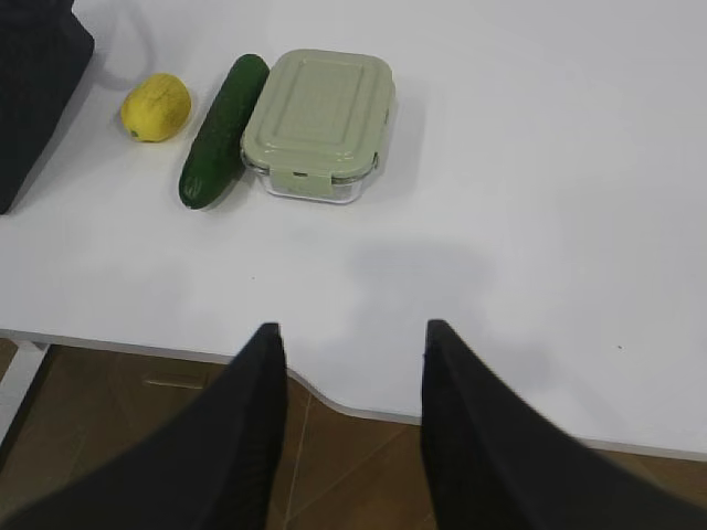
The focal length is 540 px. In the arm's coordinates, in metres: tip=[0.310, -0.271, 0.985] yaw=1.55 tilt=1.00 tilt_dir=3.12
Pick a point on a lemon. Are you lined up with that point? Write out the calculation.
Lemon: at (156, 107)
Where the gripper would land, going straight down: (348, 505)
Error right in the image ≈ -0.157 m
Error up in the image ≈ 0.309 m
Image right, in the arm's axes = (cos(yaw), sin(yaw)) = (cos(1.55), sin(1.55)) = (0.021, 1.000)
Image up, in the arm's axes = (-sin(yaw), cos(yaw)) = (-1.000, 0.021)
Move = error right × image right + error up × image up = -0.157 × (0.021, 1.000) + 0.309 × (-1.000, 0.021) = (-0.312, -0.151) m
New position = tip + move = (0.310, -0.271) + (-0.312, -0.151) = (-0.002, -0.422) m
Distance to move = √((-0.312)² + (-0.151)²) = 0.347 m
Lined up (within 0.02 m)? 0.347 ≥ 0.02, so no
